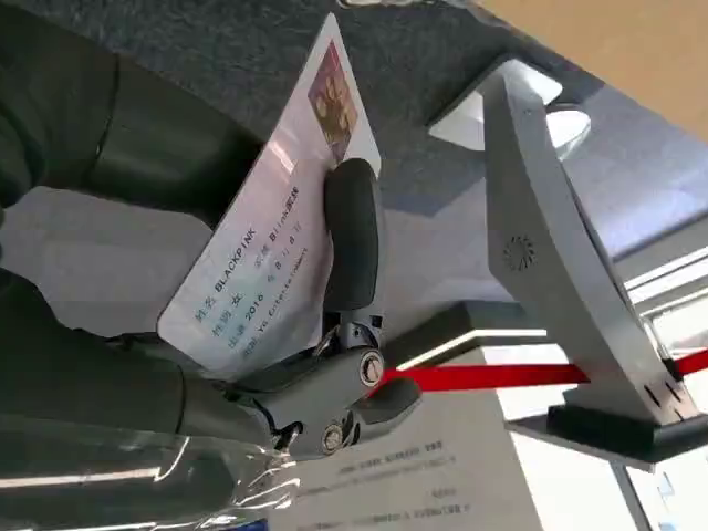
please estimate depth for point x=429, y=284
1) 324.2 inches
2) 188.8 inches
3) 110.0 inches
3) 110.0 inches
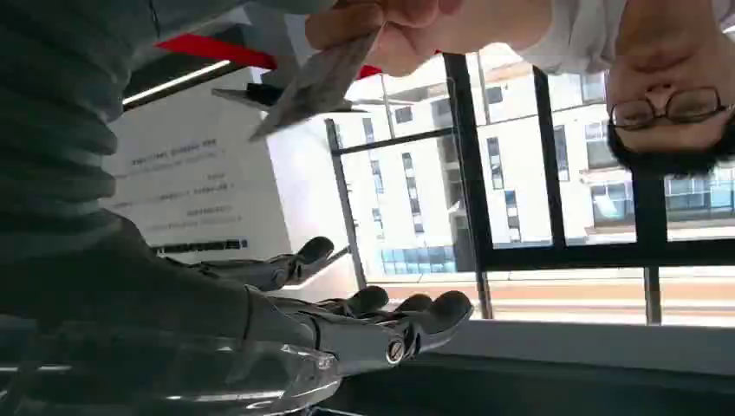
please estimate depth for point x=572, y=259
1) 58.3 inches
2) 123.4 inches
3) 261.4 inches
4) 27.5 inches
2) 123.4 inches
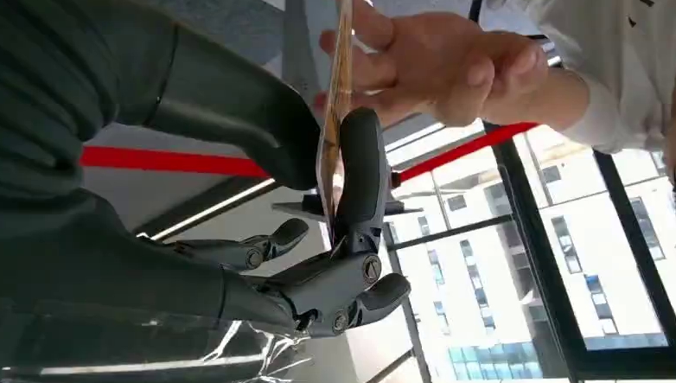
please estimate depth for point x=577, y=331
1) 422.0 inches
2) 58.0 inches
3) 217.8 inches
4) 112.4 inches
4) 112.4 inches
